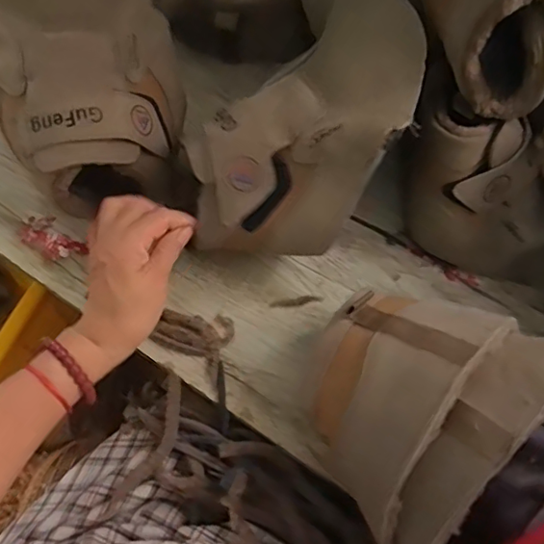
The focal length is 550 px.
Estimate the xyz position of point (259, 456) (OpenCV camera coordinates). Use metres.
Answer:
(-0.010, 0.144, 0.433)

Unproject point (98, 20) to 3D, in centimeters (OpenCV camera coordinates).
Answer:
(-14.1, -20.4, 43.2)

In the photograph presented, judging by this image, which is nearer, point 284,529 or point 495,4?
point 495,4

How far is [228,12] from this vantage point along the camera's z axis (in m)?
0.511

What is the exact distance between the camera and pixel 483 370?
0.360 m

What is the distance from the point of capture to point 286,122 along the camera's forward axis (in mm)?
441

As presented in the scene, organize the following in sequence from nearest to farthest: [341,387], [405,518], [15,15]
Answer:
1. [405,518]
2. [341,387]
3. [15,15]

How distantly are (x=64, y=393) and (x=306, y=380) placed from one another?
0.568ft

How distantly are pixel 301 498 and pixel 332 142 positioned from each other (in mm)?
275

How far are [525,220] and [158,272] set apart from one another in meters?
0.333

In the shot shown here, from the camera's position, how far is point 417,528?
334 mm

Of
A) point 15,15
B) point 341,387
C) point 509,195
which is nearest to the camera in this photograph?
point 341,387

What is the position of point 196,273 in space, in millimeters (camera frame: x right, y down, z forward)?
(-68, 2, 495)

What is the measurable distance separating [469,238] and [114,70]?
13.31 inches

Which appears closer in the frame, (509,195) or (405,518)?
(405,518)

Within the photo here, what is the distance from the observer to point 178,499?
440 millimetres

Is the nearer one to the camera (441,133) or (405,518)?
(405,518)

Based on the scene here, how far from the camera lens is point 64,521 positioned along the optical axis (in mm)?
409

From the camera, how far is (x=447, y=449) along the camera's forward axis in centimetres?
33.9

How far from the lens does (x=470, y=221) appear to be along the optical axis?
1.585ft

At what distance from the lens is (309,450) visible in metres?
0.445

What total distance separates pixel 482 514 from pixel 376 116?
0.899 feet

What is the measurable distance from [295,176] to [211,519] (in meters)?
0.276
